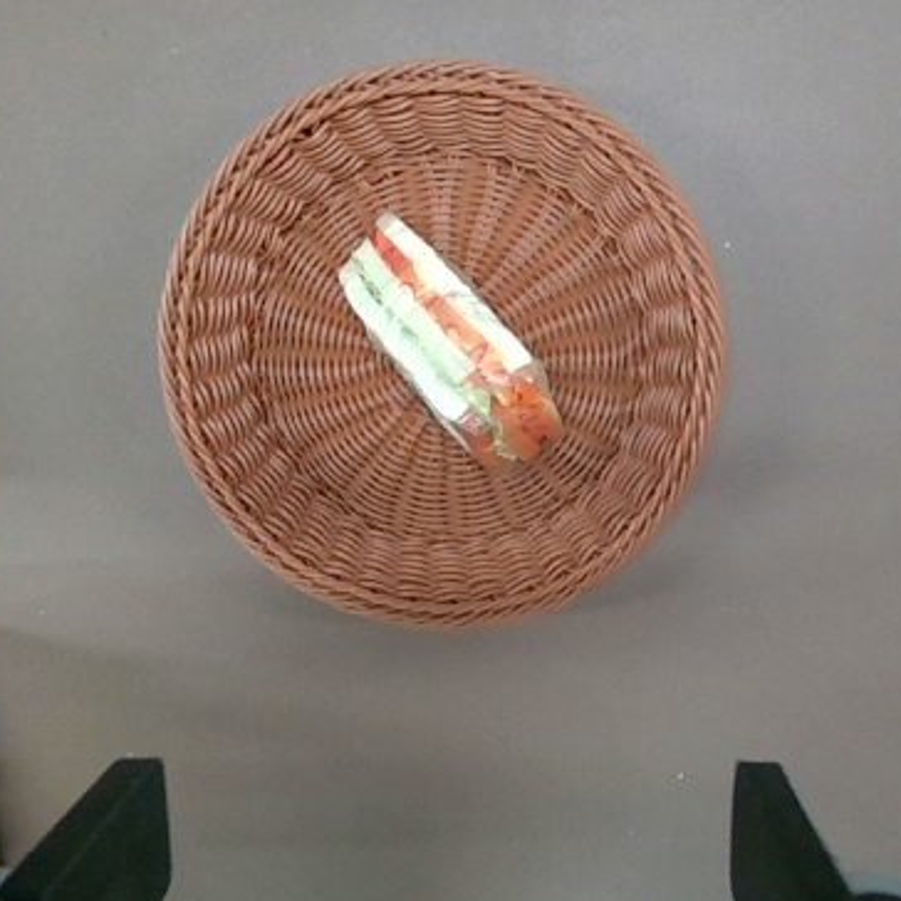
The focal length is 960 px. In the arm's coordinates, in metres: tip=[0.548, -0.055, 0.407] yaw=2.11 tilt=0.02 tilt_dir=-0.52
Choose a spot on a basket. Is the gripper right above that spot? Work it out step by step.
Basket: pixel (310, 444)
Where the gripper would land: (515, 437)
Error right in the image ≈ -0.117 m
Error up in the image ≈ 0.000 m
Image right, in the arm's axes = (cos(yaw), sin(yaw)) = (cos(2.11), sin(2.11)) = (-0.513, 0.858)
Image up, in the arm's axes = (-sin(yaw), cos(yaw)) = (-0.858, -0.513)
Move = error right × image right + error up × image up = -0.117 × (-0.513, 0.858) + 0.000 × (-0.858, -0.513) = (0.060, -0.100) m
Goal = tip + move = (0.548, -0.055) + (0.060, -0.100) = (0.608, -0.155) m
Length of the move = √(0.060² + (-0.100)²) = 0.117 m
Lined up (within 0.02 m)? 0.117 ≥ 0.02, so no
